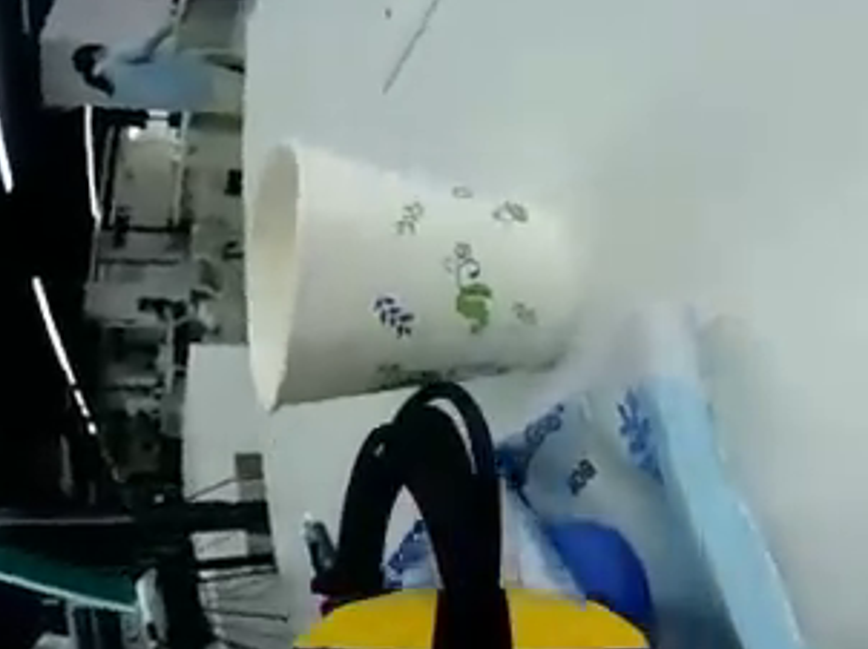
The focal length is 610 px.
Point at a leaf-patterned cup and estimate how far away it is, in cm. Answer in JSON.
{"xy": [412, 294], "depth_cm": 14.6}
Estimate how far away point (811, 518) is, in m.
0.103
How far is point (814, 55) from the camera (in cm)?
10.0
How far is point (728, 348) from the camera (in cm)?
12.5
